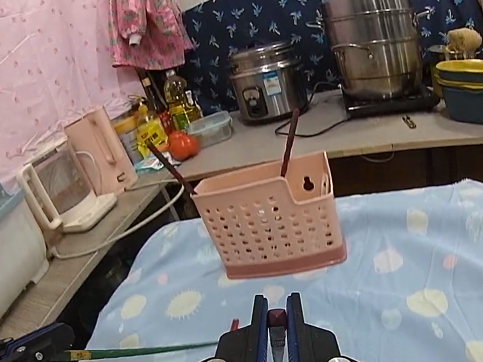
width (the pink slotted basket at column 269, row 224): 7 in.
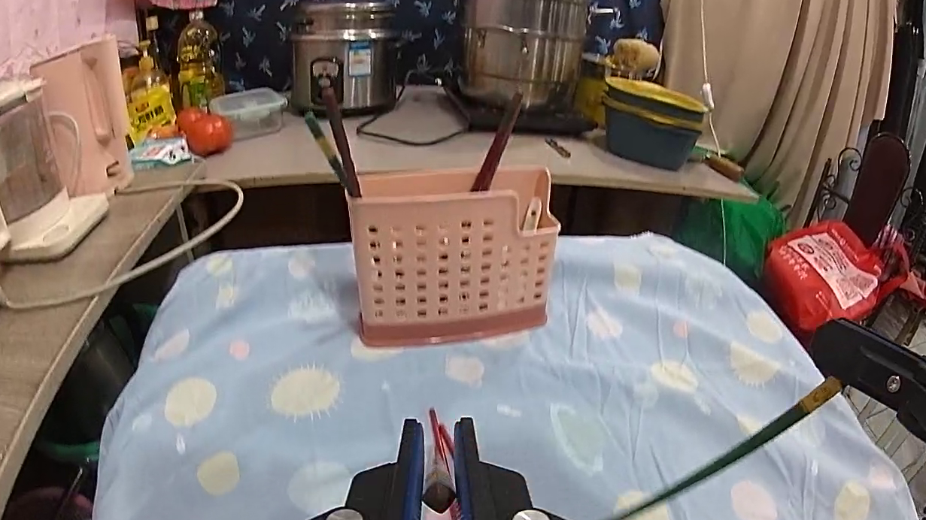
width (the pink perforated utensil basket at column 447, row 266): 7 in.
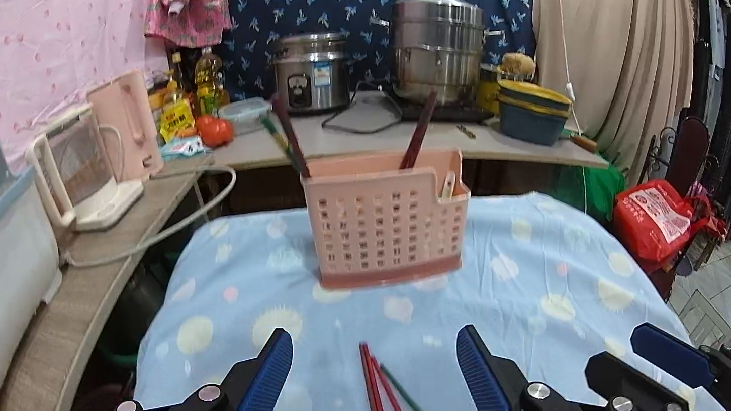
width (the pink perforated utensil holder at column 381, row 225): 7 in.
